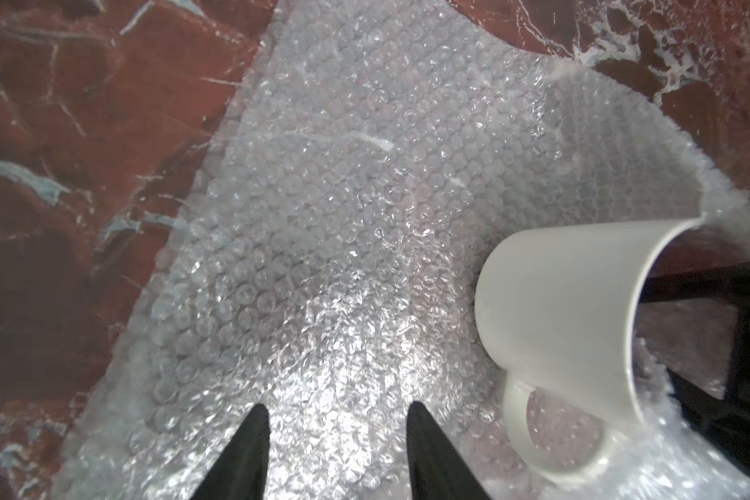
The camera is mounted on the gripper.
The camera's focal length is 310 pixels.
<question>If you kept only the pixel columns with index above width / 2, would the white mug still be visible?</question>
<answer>yes</answer>
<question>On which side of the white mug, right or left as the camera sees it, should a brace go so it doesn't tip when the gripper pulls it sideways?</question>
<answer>left</answer>
